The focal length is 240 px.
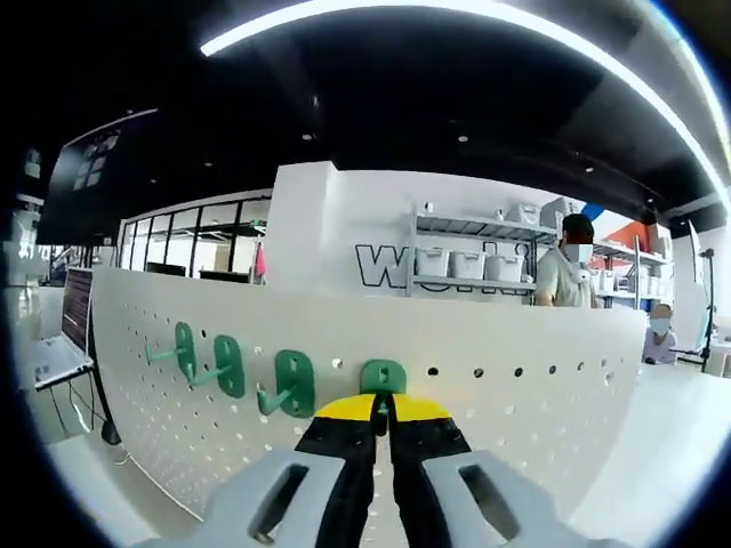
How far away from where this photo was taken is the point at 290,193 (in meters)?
2.568

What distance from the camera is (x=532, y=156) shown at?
6.714 feet

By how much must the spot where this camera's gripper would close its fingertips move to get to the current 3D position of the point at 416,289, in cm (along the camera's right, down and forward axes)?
(35.8, 3.1, 216.6)

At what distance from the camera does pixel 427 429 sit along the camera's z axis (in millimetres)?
76

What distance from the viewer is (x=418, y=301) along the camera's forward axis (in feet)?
0.401

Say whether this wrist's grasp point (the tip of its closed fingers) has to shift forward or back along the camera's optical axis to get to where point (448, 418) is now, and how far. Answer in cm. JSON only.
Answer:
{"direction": "back", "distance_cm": 4.5}

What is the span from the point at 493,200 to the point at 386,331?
2.882m

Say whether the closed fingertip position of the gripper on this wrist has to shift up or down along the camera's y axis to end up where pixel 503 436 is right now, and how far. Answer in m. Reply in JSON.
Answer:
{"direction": "down", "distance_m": 0.043}

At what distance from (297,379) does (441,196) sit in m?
2.748

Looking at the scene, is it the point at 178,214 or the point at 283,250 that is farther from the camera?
the point at 178,214

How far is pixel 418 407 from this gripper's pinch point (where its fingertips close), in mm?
34

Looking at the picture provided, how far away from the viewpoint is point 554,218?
6.619ft

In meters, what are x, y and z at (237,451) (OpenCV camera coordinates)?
(-0.112, 0.136, 0.132)

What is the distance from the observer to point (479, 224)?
2133 millimetres

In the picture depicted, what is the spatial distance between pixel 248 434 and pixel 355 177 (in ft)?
9.617

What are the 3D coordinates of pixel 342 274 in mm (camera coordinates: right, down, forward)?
(-390, -64, 2637)

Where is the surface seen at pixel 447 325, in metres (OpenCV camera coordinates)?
(0.036, 0.024, 0.120)

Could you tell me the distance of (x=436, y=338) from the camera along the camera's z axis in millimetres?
120

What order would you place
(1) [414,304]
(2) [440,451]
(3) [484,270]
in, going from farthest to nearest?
(3) [484,270] > (1) [414,304] > (2) [440,451]

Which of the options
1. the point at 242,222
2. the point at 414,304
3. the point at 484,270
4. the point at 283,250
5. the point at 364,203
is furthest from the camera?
the point at 242,222

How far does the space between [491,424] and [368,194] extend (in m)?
2.794

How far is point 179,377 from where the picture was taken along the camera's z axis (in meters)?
0.139

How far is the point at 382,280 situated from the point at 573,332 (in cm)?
248.0

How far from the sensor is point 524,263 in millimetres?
2457

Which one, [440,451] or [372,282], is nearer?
[440,451]
